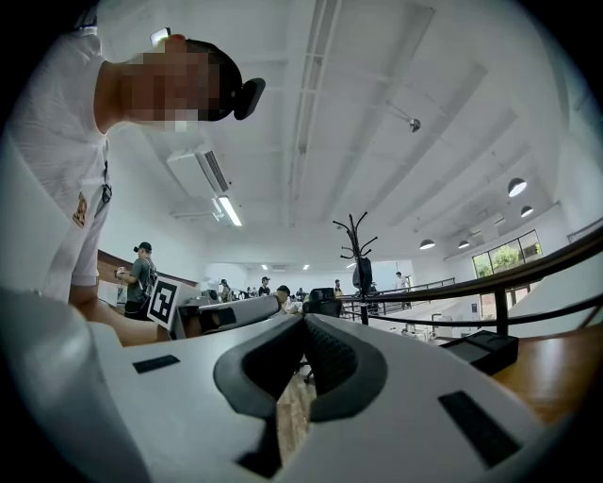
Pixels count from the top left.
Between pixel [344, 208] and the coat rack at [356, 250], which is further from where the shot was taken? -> pixel [344, 208]
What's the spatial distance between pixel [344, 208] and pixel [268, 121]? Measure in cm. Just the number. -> 351
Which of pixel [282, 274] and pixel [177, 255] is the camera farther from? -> pixel [282, 274]
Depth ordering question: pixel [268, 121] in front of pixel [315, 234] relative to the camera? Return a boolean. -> true
